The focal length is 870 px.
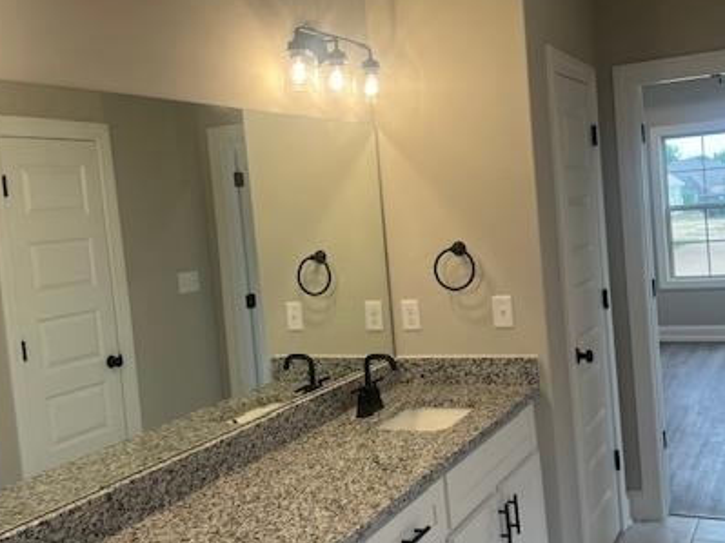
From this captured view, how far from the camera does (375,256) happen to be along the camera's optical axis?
3189 millimetres

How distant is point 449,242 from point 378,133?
486 millimetres

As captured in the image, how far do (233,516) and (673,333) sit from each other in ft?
24.4

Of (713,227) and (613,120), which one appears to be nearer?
(613,120)

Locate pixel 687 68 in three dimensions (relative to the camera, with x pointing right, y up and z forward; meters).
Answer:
(1.42, 0.89, 3.79)

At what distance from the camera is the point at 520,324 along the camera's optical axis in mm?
3040

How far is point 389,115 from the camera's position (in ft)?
10.5

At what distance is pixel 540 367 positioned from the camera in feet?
9.96

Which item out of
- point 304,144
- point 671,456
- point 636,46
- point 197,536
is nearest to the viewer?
point 197,536

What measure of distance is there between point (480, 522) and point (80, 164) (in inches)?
57.6

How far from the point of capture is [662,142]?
27.8 feet

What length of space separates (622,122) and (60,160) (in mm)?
2716

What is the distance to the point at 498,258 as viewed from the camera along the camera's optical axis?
3.05 meters

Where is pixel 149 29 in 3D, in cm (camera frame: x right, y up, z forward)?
(-53, 61, 219)

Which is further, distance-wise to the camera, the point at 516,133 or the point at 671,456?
the point at 671,456

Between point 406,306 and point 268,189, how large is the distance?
0.80m

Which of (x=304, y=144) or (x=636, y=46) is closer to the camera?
(x=304, y=144)

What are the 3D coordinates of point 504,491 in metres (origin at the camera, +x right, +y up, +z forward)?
(0.43, -0.67, 2.67)

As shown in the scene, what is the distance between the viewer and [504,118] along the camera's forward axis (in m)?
2.99

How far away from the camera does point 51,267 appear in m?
1.87

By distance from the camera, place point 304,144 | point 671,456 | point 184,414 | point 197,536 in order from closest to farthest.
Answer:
point 197,536, point 184,414, point 304,144, point 671,456

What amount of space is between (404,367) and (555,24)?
55.9 inches

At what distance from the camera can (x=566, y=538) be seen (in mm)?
3118
